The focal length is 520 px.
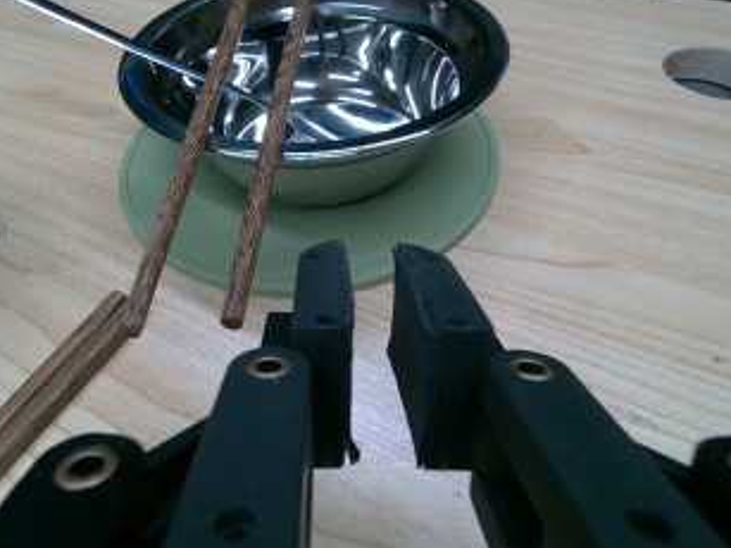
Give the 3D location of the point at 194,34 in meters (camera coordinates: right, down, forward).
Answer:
(-0.071, -0.099, 0.209)

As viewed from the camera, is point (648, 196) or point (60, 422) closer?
point (60, 422)

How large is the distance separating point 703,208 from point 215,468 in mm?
212

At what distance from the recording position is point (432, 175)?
207 millimetres

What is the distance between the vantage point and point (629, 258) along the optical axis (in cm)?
18.6

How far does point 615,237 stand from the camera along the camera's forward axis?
0.193 meters

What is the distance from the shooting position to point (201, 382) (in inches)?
6.07

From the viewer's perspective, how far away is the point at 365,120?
0.700 feet

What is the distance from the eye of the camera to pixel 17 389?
152 millimetres

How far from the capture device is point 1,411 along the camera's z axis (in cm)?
14.1

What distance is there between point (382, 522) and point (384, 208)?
10.9 centimetres

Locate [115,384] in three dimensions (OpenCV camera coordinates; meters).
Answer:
(-0.077, 0.034, 0.154)

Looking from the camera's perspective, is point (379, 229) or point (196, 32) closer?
point (379, 229)

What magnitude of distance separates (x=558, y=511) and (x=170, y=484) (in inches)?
1.67

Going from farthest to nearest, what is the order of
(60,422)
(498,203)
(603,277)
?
(498,203), (603,277), (60,422)

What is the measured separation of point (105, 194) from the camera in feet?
0.690

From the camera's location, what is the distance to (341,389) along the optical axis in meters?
0.073

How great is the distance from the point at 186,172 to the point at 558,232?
5.22 inches

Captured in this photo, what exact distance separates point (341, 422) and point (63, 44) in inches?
13.03

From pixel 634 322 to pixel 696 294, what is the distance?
0.026 m

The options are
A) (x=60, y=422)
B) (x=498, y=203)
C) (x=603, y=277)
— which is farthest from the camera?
(x=498, y=203)

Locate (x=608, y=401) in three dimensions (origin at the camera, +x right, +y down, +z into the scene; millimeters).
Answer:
(68, 36, 151)

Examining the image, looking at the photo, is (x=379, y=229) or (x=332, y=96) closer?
(x=379, y=229)
